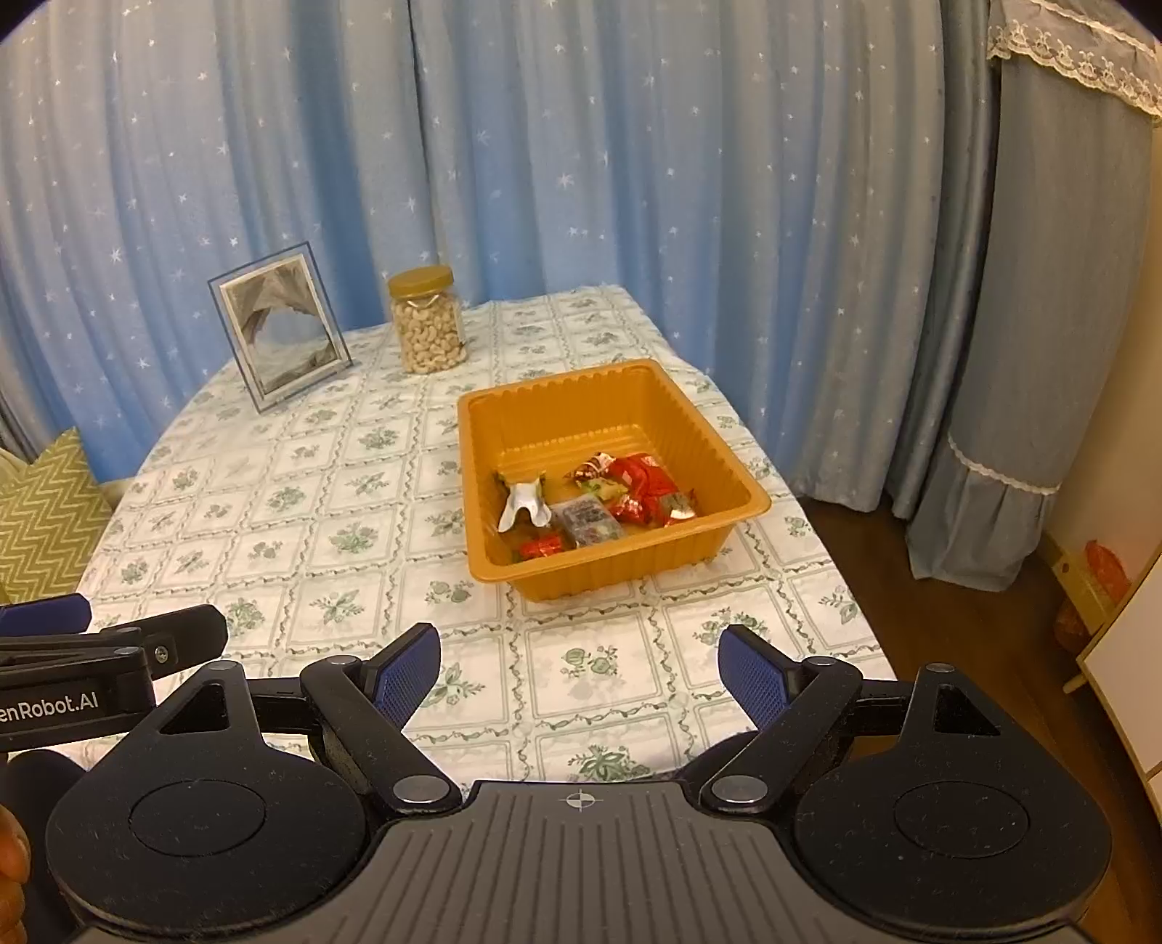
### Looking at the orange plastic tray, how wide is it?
0.210 m

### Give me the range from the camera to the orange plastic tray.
Maybe 0.557 m.

